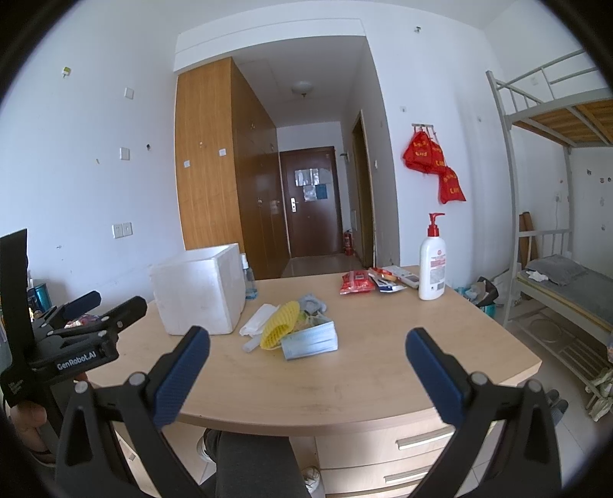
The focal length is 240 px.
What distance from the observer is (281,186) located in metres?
4.155

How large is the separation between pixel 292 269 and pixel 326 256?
0.875 meters

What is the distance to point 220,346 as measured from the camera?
0.407m

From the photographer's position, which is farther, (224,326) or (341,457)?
(224,326)

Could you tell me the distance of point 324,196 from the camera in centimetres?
417.9

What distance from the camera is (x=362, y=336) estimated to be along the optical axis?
1.309 feet

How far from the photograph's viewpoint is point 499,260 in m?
1.717

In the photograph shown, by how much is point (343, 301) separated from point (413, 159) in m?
1.428

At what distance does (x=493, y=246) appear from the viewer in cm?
169.2

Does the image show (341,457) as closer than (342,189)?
Yes

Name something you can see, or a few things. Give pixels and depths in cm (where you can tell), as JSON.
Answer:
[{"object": "metal bunk bed", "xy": [558, 300]}, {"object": "white foam box", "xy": [199, 293], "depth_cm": 43.0}, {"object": "white lotion pump bottle", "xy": [433, 268], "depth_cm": 46.8}, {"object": "remote", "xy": [402, 277], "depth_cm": 61.1}, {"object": "wooden desk", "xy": [345, 375], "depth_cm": 30.1}, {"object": "white folded tissue pack", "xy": [259, 320], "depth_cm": 46.6}]

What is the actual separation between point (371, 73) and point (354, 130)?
1200 millimetres

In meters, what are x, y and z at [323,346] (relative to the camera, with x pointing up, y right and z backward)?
(-0.138, 0.026, -0.361)

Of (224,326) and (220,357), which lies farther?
(224,326)

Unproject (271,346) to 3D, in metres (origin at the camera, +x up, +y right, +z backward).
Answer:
(-0.140, -0.059, -0.364)

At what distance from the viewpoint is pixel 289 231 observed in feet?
14.262

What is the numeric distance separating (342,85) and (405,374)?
3.213 m

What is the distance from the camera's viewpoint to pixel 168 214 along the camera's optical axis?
1680 millimetres
